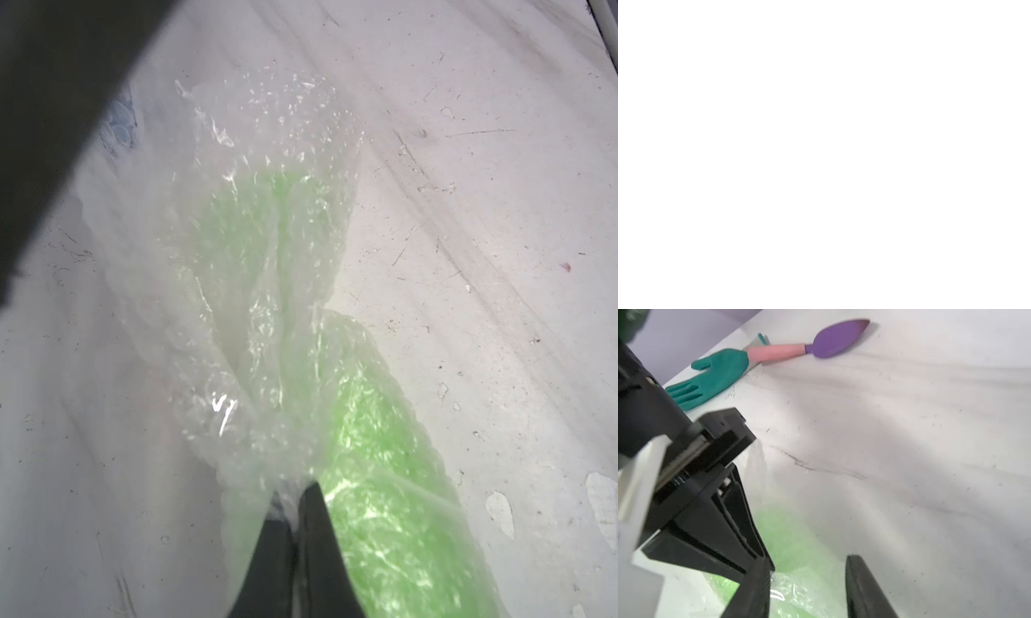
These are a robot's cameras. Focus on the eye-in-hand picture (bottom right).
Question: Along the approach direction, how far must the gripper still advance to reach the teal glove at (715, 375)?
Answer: around 402 mm

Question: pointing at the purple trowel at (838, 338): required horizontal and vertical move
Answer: right 52 mm, up 34 mm

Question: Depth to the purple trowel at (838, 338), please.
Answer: around 411 mm

